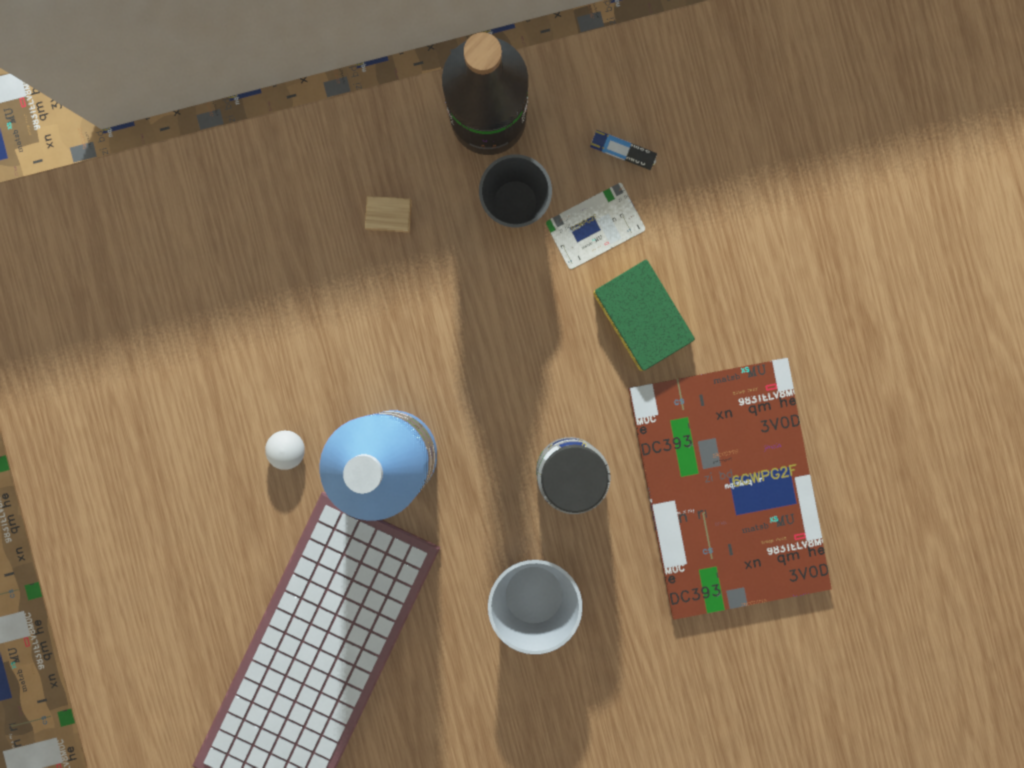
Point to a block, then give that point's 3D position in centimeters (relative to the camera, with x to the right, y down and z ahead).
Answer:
(388,214), at (-12.2, -16.7, 147.7)

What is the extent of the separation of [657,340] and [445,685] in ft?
1.325

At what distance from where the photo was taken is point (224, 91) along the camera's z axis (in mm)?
2275

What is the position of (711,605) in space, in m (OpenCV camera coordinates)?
(0.198, 0.219, 1.482)

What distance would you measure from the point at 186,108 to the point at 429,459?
1.163 m

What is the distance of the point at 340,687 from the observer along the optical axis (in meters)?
1.479

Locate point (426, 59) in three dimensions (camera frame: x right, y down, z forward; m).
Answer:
(-0.132, -0.502, 2.315)

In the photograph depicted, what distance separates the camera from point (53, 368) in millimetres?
1495

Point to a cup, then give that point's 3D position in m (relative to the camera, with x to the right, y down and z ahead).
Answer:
[515, 190], at (0.003, -0.193, 1.490)

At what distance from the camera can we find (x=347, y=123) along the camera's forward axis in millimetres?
1494

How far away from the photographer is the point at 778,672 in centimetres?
149.6

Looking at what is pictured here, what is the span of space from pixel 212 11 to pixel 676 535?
890mm

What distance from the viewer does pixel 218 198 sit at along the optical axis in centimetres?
149.4

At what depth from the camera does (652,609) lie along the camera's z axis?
58.89 inches

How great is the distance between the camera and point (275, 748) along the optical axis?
1479mm

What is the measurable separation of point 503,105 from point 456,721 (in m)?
0.615
